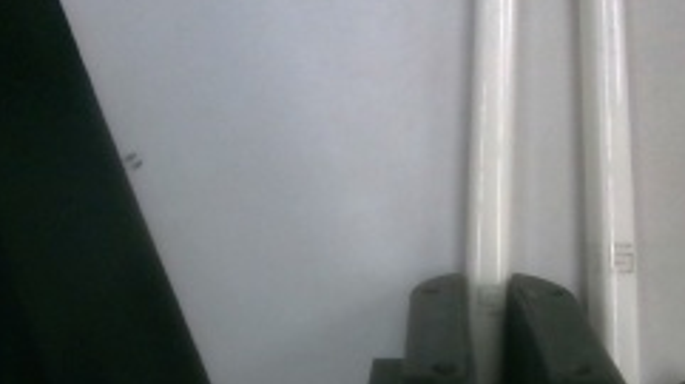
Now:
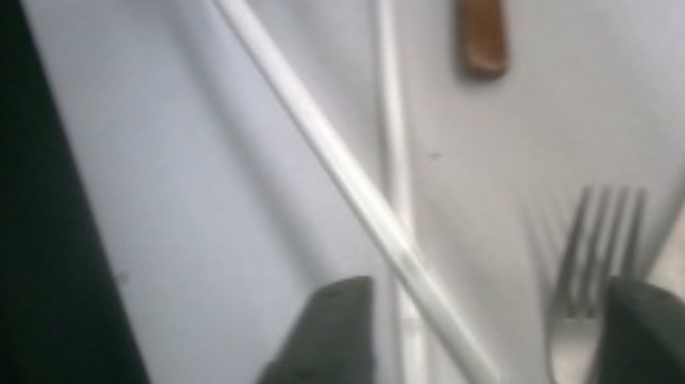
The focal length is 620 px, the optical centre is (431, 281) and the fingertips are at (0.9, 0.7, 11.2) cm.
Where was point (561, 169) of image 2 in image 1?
out of view
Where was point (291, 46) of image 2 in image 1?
out of view
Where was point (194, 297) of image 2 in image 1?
[251, 195]
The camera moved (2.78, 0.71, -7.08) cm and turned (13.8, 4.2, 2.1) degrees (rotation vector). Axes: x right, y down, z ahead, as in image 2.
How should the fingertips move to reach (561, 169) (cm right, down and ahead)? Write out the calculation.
Match in image 1: out of view, so can't triangulate
Estimated depth ~ 19.3 cm
Right of the camera = (x - centre x) * depth / focal length = (561 - 431) * 19.3 / 620 = 4.0 cm
Down from the camera = (y - centre y) * depth / focal length = (169 - 281) * 19.3 / 620 = -3.5 cm
Offset = (right, down, depth) - fingertips = (4.0, -3.5, 19.3) - (0.9, 0.7, 11.2) = (3.1, -4.2, 8.1) cm
Between the fingers? no
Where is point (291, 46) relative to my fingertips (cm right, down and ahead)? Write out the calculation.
Match in image 1: out of view, so can't triangulate
Estimated depth ~ 19.0 cm
Right of the camera = (x - centre x) * depth / focal length = (291 - 431) * 19.0 / 620 = -4.3 cm
Down from the camera = (y - centre y) * depth / focal length = (46 - 281) * 19.0 / 620 = -7.2 cm
Offset = (right, down, depth) - fingertips = (-4.3, -7.2, 19.0) - (0.9, 0.7, 11.2) = (-5.2, -7.9, 7.8) cm
Between the fingers? no
